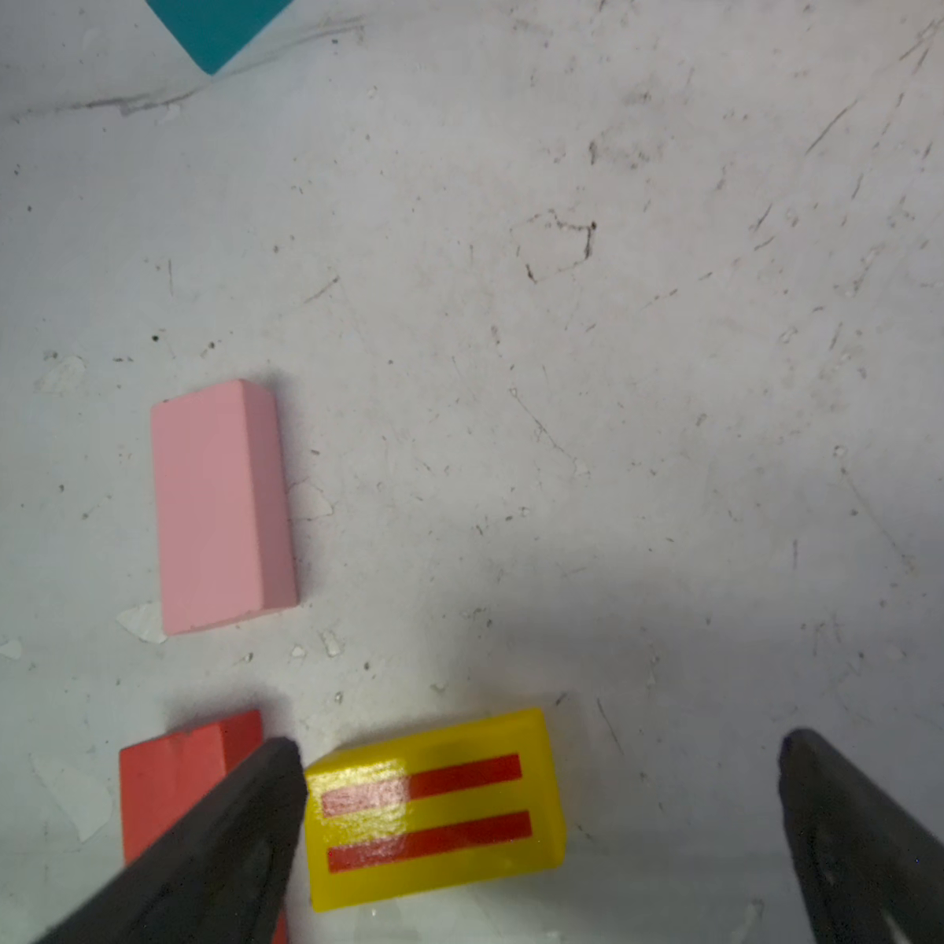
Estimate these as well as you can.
Operator: How far in front of the end effector tip, along its axis, is the pink slab located at column 221, row 502? I need it in centimeters.
Robot: 5.9
Operator: Verify: TCP axis passes within 3 cm of the pink slab located at column 221, row 502.
Robot: No.
Operator: Along the approach vector, what's the offset from the TCP to the red slab located at column 171, row 777? I need it in centimeters.
Robot: 2.1
Operator: Give the up/down error between the gripper's forward axis and the red slab located at column 171, row 777, measured in the wrist camera view. I need it in centimeters.
Robot: down 3.5
Operator: how far sideways is the red slab located at column 171, row 777 from the tool tip
I need it in centimeters.
Robot: left 8.6
